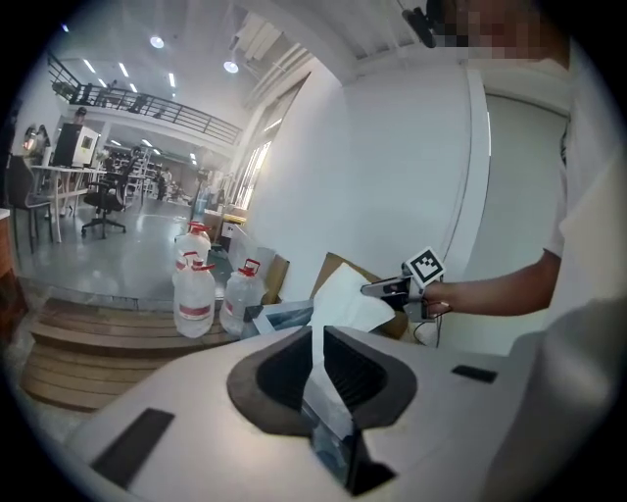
Query: Work out which of the spot at (218, 230) and the spot at (253, 241) is closer to the camera. Tell me briefly.
Result: It looks like the spot at (253, 241) is nearer.
Query: Quick check: how far is the spot at (326, 208) from the spot at (440, 270)? Use cm. Tell me briefly.
Result: They're about 88 cm apart.
Query: The spot at (326, 208) is how far from the camera? Use cm. Tell me briefly.
Result: Its depth is about 104 cm.
